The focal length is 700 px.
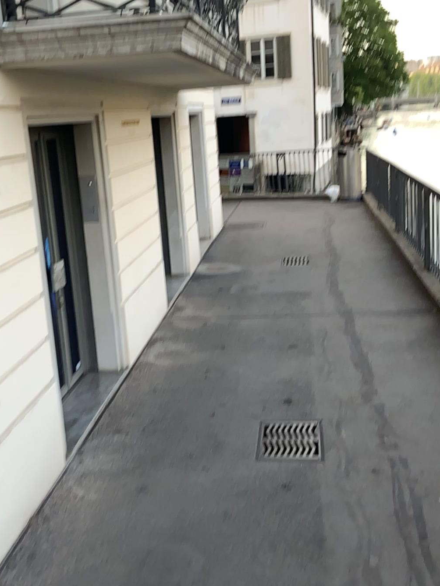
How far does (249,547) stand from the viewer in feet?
11.6

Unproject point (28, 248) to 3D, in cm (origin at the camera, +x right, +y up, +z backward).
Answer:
(-111, 26, -403)

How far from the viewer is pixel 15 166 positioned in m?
3.89

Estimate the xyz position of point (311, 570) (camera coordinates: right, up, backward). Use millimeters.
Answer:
(422, -1283, -3327)

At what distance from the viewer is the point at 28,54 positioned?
3559 mm

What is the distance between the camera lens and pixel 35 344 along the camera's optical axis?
4.08 m

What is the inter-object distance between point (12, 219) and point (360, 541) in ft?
8.09

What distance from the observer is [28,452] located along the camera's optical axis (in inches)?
155

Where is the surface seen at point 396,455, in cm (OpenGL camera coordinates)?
(107, -98, -432)

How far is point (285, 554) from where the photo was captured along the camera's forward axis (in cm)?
345

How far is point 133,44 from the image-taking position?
361cm

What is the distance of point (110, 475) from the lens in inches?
169

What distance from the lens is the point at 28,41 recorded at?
11.5 ft

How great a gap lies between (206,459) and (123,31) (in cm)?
257
